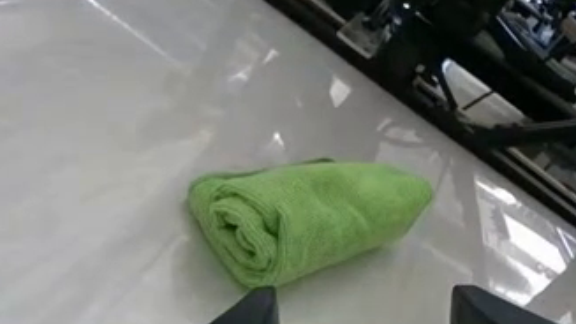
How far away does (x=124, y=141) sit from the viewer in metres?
0.328

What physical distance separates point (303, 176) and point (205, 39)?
0.717 ft

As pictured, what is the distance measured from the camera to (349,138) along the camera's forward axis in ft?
1.655

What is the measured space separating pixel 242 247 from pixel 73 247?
0.077 m

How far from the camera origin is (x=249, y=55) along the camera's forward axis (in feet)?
1.724

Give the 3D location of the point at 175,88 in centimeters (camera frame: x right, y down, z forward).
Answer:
(-7.8, -5.0, 40.5)

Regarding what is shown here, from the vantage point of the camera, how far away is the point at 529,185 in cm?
66.1

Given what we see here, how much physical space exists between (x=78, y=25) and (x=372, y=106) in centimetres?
30.6

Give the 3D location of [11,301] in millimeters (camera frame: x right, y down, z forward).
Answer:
(-104, 53, 213)

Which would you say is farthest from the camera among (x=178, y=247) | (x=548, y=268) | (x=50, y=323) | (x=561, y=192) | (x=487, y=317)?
(x=561, y=192)

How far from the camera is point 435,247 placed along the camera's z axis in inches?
17.06

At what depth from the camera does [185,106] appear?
0.395 m

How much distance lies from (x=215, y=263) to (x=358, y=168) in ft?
0.411

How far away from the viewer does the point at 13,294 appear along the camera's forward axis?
21.5cm

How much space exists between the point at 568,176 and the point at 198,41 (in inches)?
20.21

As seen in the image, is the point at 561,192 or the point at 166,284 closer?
the point at 166,284

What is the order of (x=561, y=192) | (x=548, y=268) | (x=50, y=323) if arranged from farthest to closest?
1. (x=561, y=192)
2. (x=548, y=268)
3. (x=50, y=323)

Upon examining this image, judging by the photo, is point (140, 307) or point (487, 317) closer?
point (487, 317)

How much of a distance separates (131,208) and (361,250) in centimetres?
14.0

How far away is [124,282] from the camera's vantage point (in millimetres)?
249

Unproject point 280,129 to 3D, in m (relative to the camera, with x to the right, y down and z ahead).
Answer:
(-0.005, -0.024, 0.445)

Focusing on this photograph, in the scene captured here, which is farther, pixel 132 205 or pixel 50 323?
pixel 132 205

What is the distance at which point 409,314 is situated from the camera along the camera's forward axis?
0.344 metres
